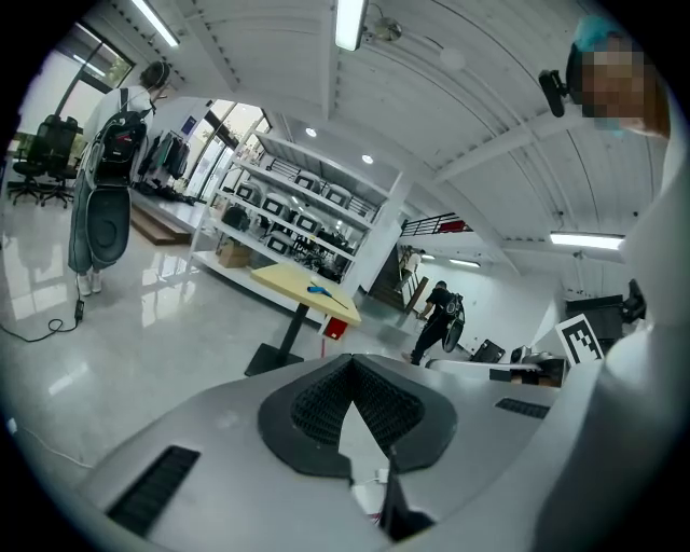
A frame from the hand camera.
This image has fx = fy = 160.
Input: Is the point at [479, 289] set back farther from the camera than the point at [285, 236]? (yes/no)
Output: yes
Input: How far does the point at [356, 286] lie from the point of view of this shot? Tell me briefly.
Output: Somewhere near 231cm.
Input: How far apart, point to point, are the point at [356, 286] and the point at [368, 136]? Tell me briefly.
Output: Around 233cm, point to point.
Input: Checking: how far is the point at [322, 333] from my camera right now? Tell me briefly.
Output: 193cm or so.
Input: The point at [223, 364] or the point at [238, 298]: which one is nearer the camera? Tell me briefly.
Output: Looks like the point at [223, 364].
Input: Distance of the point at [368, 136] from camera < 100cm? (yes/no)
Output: no
